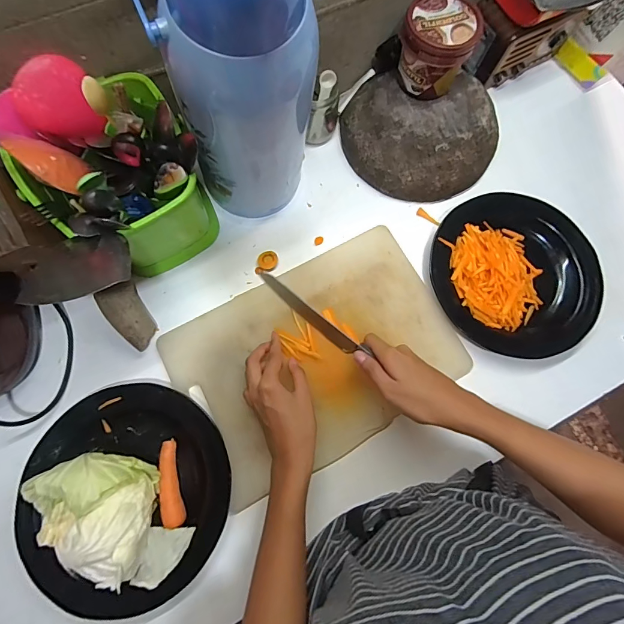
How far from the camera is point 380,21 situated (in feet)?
1.633

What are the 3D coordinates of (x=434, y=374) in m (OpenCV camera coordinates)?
(0.132, 0.063, 0.427)

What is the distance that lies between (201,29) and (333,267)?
0.339m

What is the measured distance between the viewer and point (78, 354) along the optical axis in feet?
1.704

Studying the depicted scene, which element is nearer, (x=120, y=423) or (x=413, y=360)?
(x=413, y=360)

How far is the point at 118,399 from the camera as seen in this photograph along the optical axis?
0.489m

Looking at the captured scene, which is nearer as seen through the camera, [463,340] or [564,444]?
[564,444]

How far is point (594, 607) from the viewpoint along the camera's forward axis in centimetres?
21.4

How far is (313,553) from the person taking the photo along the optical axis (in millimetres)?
444

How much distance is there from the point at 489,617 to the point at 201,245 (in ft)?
1.571

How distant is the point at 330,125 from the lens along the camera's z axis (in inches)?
22.74

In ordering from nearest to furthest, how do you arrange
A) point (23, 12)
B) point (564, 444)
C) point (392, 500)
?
1. point (23, 12)
2. point (564, 444)
3. point (392, 500)

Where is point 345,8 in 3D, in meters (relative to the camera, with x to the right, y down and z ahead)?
(0.041, -0.377, 0.444)

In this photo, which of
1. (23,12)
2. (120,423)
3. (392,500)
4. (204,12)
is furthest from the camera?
(120,423)

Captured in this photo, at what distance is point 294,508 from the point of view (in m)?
0.414

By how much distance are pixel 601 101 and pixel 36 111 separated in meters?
0.825

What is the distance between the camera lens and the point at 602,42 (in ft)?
1.930

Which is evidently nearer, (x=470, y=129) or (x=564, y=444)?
(x=564, y=444)

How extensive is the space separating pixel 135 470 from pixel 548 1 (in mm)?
753

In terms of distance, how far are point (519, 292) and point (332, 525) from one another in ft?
1.178

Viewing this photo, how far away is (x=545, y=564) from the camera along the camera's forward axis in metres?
0.240

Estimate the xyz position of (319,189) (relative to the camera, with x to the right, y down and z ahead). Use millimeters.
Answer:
(11, -187, 567)

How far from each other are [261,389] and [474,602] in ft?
0.844
